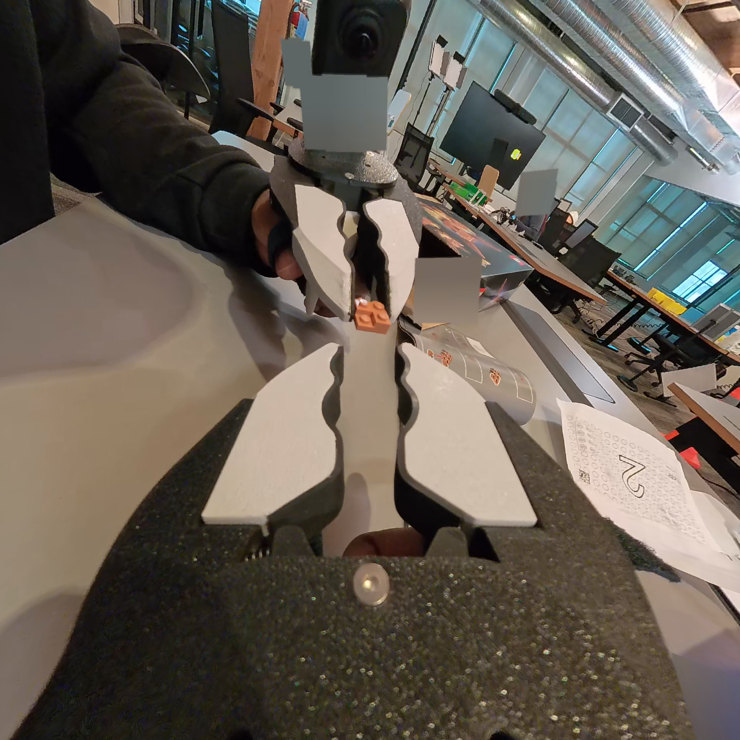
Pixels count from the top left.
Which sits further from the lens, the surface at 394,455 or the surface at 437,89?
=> The surface at 437,89 is the more distant one.
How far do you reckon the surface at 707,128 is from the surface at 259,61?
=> Somewhere around 647.8 cm.
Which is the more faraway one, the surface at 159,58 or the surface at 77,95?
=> It would be the surface at 159,58.
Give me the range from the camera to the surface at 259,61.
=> Roughly 213.1 cm from the viewpoint.
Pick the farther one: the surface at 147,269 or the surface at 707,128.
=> The farther one is the surface at 707,128.
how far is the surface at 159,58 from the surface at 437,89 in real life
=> approx 578.1 cm
